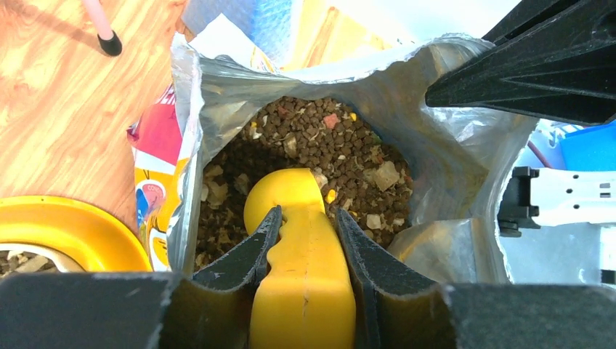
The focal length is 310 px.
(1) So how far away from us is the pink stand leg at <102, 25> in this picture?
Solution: ~12.2 inches
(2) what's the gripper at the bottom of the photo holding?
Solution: a yellow scoop
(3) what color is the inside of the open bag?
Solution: silver
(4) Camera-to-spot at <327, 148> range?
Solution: ~10.7 inches
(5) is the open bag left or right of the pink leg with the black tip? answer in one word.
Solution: right
